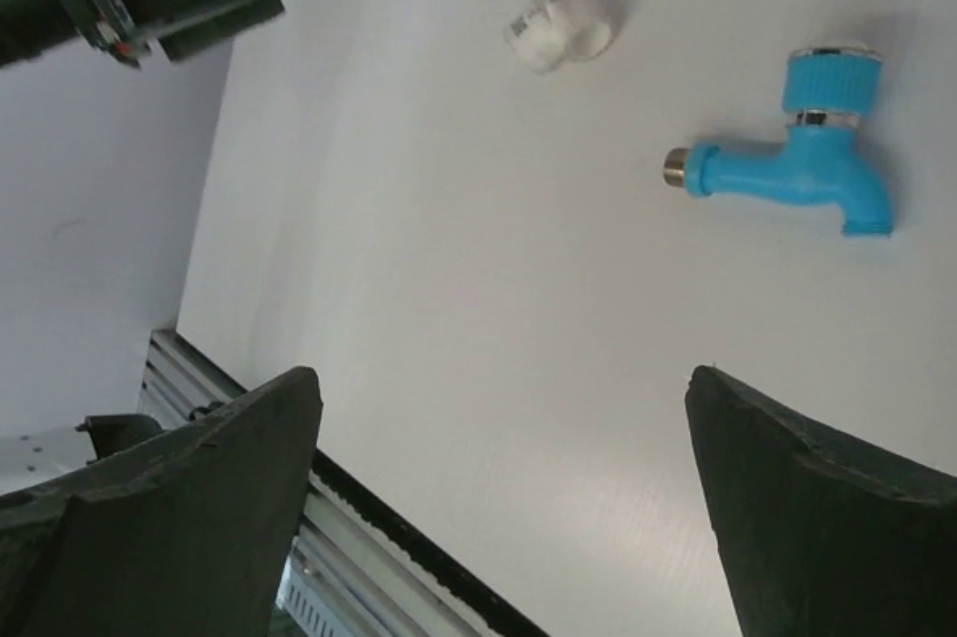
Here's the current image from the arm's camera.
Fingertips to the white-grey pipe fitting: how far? 0.288 m
